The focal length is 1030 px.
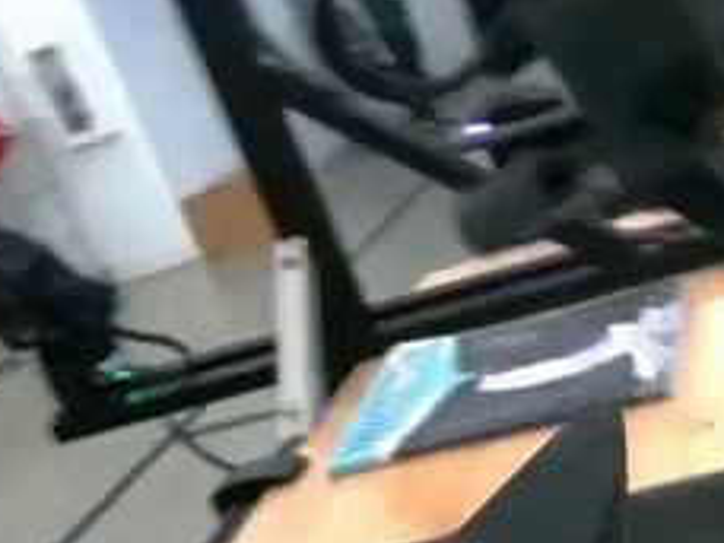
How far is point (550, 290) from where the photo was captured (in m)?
0.742

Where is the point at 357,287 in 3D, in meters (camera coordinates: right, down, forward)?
(0.001, 0.012, 0.798)

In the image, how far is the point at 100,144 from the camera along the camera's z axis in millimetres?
5396

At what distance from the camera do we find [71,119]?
5.365 m

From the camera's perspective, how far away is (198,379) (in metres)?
0.886

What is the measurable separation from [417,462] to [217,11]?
0.349m

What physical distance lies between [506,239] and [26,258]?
0.609 m

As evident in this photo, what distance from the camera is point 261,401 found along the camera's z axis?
83.1 cm

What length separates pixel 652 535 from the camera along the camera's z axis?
41.4 cm

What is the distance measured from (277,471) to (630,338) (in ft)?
0.757

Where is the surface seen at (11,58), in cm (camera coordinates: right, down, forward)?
(-158.2, -99.8, 527.6)

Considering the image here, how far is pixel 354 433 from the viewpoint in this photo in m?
0.665

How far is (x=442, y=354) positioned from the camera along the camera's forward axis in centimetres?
72.7

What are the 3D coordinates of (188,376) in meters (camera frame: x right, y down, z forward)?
(-0.135, 0.086, 0.900)

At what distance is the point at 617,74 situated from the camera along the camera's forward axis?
26.0cm
